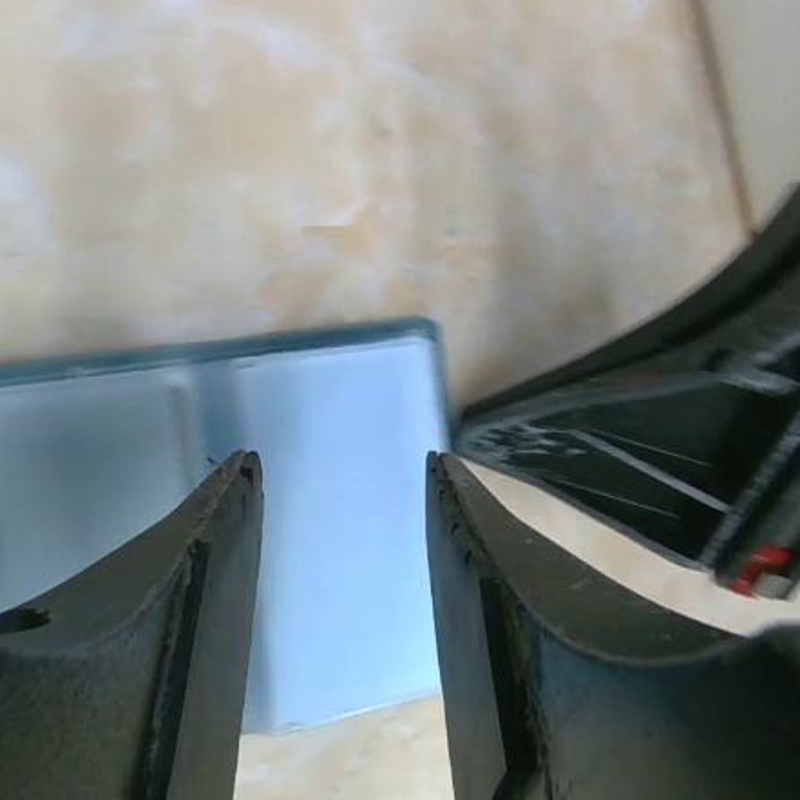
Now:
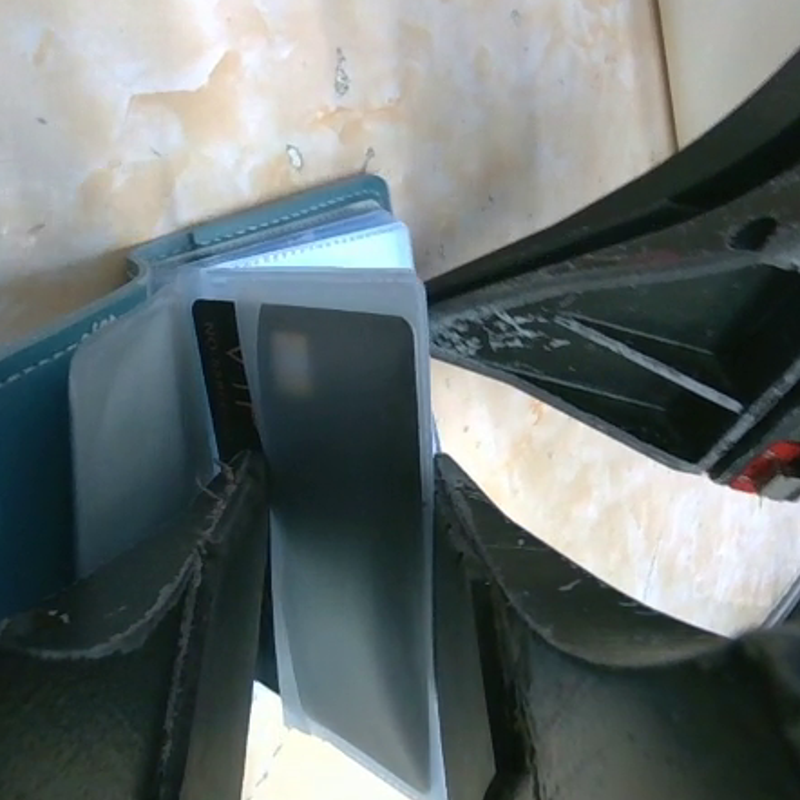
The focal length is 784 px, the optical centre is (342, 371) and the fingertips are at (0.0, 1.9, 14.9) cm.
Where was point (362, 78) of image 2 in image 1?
[469, 226]
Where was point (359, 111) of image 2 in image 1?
[465, 249]
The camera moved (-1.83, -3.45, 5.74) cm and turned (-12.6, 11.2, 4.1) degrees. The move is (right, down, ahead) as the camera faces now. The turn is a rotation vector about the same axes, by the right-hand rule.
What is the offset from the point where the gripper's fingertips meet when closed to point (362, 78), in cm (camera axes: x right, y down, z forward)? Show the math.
Match in image 1: (469, 226)
Lens distortion: small
With the camera's turn undone = (469, 226) rotated by (12.6, -11.2, -4.1) degrees = (300, 36)
Shift in x = 300 - 362 = -62 px
Pixels from centre = 300 - 342 = -42 px
Depth = (focal length * move right - pixels from centre * move ahead) / shift = (784 * (-1.83) - (-42) * 5.74) / (-62) = (-1434.72 - (-241.08)) / (-62) = -1193.64 / (-62) = 19.3 cm
Right of the camera = (x - centre x) * depth / focal length = (362 - 342) * 19.3 / 784 = 0.5 cm
Down from the camera = (y - centre y) * depth / focal length = (78 - 371) * 19.3 / 784 = -7.2 cm
From the fingertips = (right, down, depth) - fingertips = (0.5, -7.2, 19.3) - (0.0, 1.9, 14.9) = (0.5, -9.1, 4.4) cm
Would the fingertips close on that exact spot? no
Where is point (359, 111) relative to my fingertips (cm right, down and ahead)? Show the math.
Match in image 1: (465, 249)
Lens distortion: small
With the camera's turn undone = (465, 249) rotated by (12.6, -11.2, -4.1) degrees = (297, 62)
Shift in x = 297 - 359 = -62 px
Pixels from centre = 297 - 342 = -45 px
Depth = (focal length * move right - pixels from centre * move ahead) / shift = (784 * (-1.83) - (-45) * 5.74) / (-62) = (-1434.72 - (-258.3)) / (-62) = -1176.42 / (-62) = 19.0 cm
Right of the camera = (x - centre x) * depth / focal length = (359 - 342) * 19.0 / 784 = 0.4 cm
Down from the camera = (y - centre y) * depth / focal length = (111 - 371) * 19.0 / 784 = -6.3 cm
From the fingertips = (right, down, depth) - fingertips = (0.4, -6.3, 19.0) - (0.0, 1.9, 14.9) = (0.4, -8.2, 4.1) cm
Would the fingertips close on that exact spot? no
